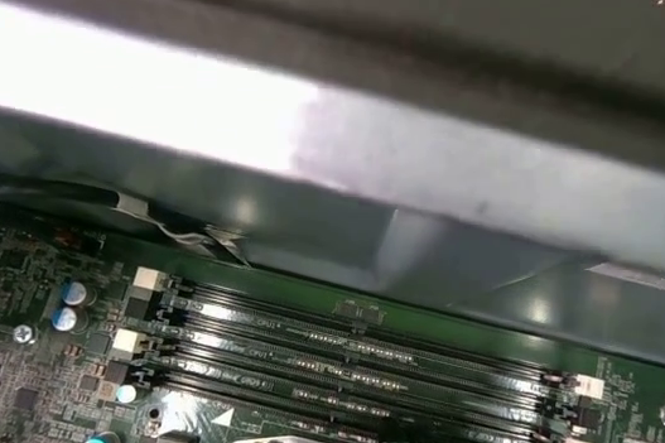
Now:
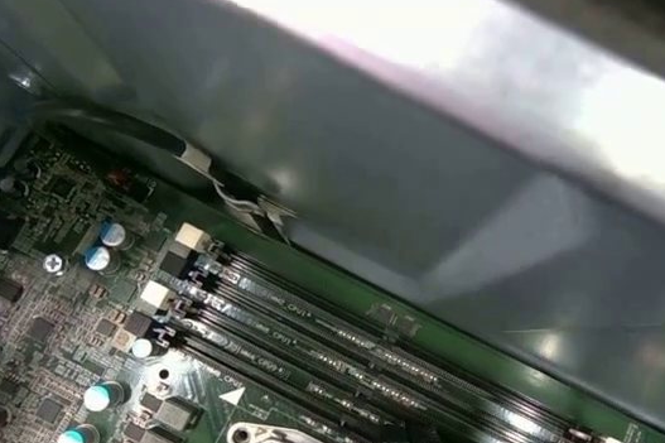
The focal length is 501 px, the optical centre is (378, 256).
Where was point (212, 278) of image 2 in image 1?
[179, 312]
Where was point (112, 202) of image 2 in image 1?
[67, 262]
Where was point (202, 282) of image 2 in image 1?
[169, 318]
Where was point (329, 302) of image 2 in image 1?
[295, 309]
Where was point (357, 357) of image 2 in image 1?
[333, 355]
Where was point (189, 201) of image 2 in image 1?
[141, 244]
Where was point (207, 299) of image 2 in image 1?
[179, 334]
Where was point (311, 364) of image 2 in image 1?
[291, 371]
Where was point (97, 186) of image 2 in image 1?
[49, 250]
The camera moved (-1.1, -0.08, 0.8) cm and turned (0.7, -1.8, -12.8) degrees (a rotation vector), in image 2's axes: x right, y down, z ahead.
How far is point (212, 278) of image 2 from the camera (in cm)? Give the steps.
In image 1: (179, 312)
Lens distortion: small
Corrected for the turn = (179, 312) rotated by (-0.7, 1.8, 12.8) degrees = (189, 274)
Disparity in x = 189 − 212 = -23 px
Pixels from centre = 189 − 378 = -189 px
Depth = (focal length × move right − pixels from centre × move ahead) / disparity = (501 × (-1.1) − (-189) × 0.8) / (-23) = (-551.1 − (-151.2)) / (-23) = -399.9 / (-23) = 17.4 cm
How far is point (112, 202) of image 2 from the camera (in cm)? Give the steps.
In image 1: (67, 262)
Lens distortion: small
Corrected for the turn = (67, 262) rotated by (-0.7, 1.8, 12.8) degrees = (94, 202)
Disparity in x = 94 − 112 = -18 px
Pixels from centre = 94 − 378 = -284 px
Depth = (focal length × move right − pixels from centre × move ahead) / disparity = (501 × (-1.1) − (-284) × 0.8) / (-18) = (-551.1 − (-227.2)) / (-18) = -323.9 / (-18) = 18.0 cm
